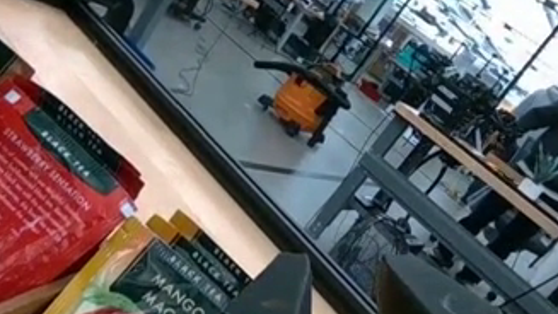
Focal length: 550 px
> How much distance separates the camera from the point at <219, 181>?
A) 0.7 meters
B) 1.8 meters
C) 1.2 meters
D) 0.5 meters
D
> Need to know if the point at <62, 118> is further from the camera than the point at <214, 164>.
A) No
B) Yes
A
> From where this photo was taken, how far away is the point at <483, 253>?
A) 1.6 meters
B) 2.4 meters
B
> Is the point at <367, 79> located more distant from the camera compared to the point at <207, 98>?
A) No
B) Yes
B
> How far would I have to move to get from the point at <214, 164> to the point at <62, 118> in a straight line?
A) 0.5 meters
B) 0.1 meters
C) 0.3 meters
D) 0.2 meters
C
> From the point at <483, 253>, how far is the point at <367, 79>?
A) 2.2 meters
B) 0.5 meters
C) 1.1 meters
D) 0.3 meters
A
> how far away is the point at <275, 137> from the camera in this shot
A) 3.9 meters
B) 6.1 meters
A
